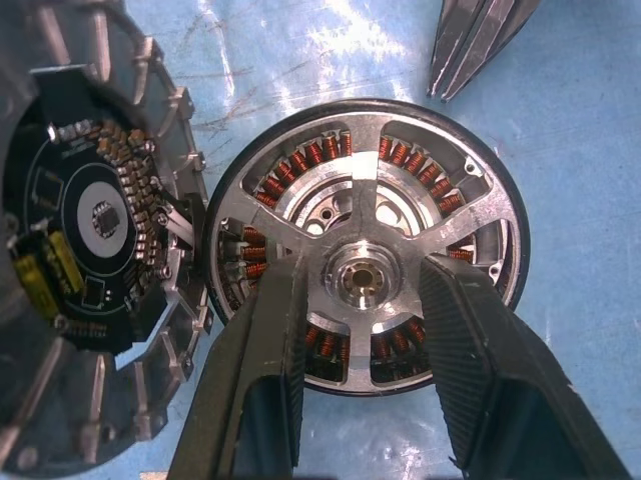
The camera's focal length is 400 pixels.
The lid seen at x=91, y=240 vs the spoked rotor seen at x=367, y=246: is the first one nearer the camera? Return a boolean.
True
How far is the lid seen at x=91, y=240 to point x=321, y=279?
Approx. 58 millimetres.
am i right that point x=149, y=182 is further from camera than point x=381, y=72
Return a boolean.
False
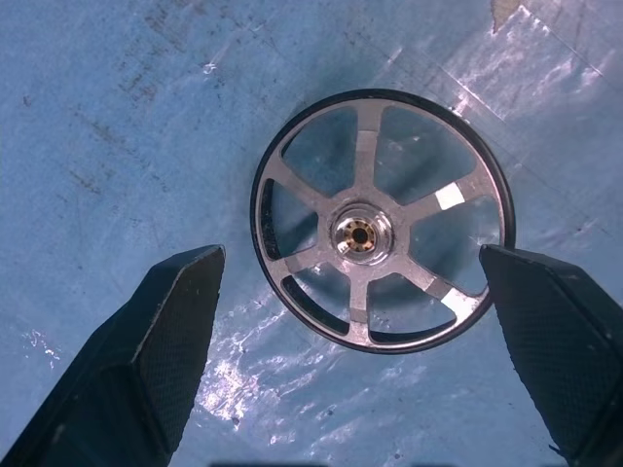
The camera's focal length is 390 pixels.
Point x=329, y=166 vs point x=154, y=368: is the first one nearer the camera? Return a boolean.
False
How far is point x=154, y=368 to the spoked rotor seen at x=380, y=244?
Approx. 70 millimetres.
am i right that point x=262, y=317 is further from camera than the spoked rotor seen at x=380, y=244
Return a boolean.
True
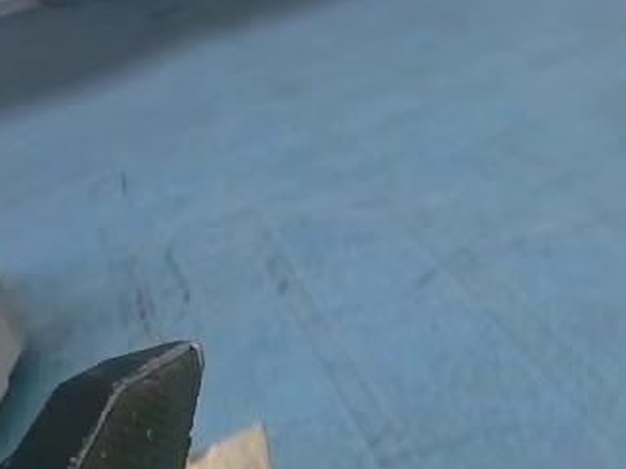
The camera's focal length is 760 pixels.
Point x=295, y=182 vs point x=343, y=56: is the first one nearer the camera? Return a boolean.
True
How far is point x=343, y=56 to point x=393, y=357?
Approx. 191 millimetres.
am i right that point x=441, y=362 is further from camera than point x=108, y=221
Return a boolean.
False
